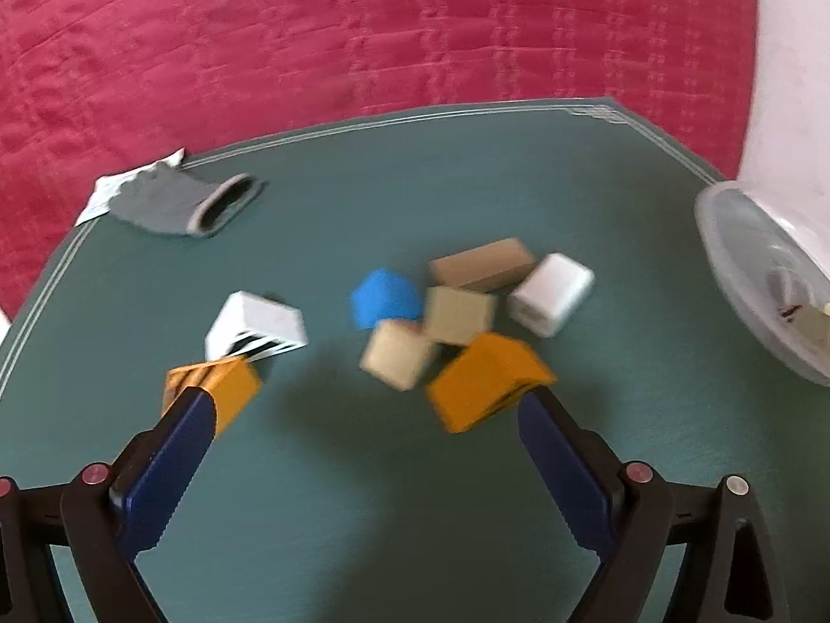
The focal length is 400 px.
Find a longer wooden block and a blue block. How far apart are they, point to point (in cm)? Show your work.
Longer wooden block: at (483, 263), depth ≈ 23.2 cm
Blue block: at (385, 296), depth ≈ 21.7 cm
Gap in the image plane ≈ 6.3 cm
Depth gap = 23.2 − 21.7 = 1.5 cm
Straight-line distance = √(gap in the image plane² + depth gap²) = √(6.3² + 1.5²) = 6.5 cm
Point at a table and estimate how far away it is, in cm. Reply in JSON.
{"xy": [367, 518], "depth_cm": 14.4}
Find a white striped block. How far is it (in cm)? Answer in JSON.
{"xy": [257, 325], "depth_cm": 20.8}
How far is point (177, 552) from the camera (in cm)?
13.3
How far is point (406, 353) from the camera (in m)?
0.192
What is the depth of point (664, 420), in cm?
14.7
